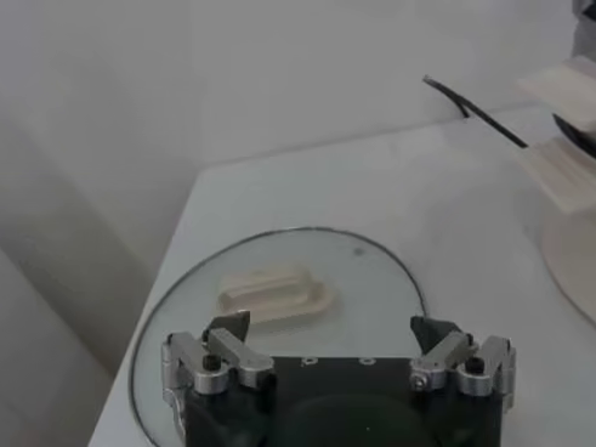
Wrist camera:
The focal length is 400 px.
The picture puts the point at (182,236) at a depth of 53.5 cm.
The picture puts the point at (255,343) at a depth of 36.6 cm.
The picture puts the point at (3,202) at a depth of 71.1 cm.
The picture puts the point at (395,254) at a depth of 42.8 cm.
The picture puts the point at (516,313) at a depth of 34.0 cm.
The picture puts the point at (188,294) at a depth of 43.8 cm.
